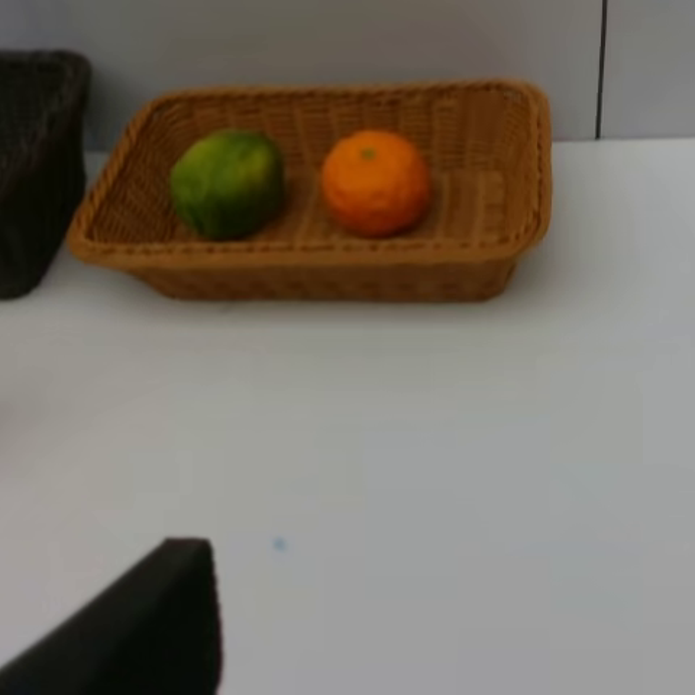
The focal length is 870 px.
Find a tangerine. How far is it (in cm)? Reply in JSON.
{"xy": [375, 180], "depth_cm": 56.4}
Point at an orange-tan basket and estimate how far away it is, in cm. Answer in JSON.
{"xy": [110, 233], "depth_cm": 56.1}
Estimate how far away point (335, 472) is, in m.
0.473
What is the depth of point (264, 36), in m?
0.641
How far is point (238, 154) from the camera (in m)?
0.575
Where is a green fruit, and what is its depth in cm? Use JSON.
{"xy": [226, 183], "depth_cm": 56.7}
